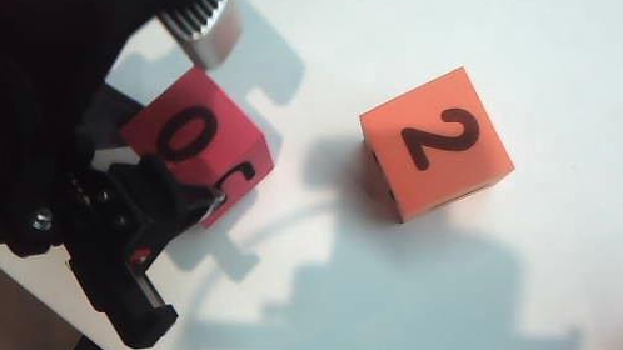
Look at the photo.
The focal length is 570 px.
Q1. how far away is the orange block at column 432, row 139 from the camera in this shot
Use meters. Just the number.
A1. 0.252

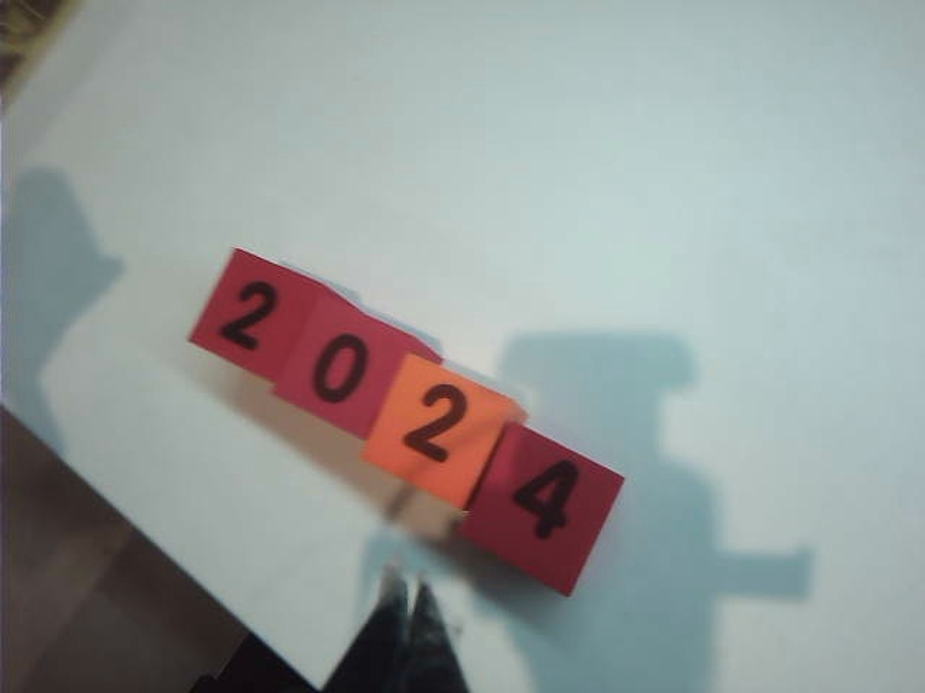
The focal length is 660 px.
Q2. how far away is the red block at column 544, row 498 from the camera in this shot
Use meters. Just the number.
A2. 0.260

